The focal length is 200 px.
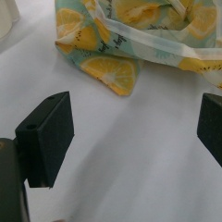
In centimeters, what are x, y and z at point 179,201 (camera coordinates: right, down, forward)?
(4.7, 6.2, 13.4)

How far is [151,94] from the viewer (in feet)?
0.569

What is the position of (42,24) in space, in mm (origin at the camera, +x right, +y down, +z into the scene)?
(-68, -87, 204)

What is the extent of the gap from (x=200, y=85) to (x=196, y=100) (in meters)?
0.018

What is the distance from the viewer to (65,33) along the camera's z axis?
17.4 centimetres

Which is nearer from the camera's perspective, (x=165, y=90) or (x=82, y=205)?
(x=82, y=205)

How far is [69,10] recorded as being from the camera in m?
0.189

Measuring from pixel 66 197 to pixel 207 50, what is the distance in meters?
0.132

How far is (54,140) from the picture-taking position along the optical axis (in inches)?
3.37

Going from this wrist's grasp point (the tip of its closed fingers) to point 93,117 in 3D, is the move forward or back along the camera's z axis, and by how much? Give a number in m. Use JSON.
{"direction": "forward", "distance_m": 0.053}

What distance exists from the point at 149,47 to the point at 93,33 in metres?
0.056

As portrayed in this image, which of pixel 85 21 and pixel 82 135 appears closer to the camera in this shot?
pixel 82 135

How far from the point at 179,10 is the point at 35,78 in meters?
0.151

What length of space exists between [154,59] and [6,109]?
0.390 ft

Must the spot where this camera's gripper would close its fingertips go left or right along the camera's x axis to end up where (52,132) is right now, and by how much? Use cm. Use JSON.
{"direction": "left", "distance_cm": 3.5}

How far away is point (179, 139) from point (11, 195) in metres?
0.129

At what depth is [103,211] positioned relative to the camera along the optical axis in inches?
5.09

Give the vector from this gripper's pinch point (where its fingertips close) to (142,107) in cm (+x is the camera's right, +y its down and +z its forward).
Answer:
(1.6, 0.2, 5.9)

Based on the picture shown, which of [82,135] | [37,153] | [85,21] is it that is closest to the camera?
[37,153]

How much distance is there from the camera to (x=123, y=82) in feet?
0.552

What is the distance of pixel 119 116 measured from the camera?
16.2cm

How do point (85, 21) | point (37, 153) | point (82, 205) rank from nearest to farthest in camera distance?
point (37, 153) < point (82, 205) < point (85, 21)

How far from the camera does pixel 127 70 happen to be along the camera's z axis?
0.563ft

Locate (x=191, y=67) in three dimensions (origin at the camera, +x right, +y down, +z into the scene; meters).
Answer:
(0.055, -0.029, 0.133)

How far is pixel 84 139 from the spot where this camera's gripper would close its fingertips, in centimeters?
6.0

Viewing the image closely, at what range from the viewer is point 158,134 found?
0.512 ft

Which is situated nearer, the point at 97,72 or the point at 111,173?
the point at 111,173
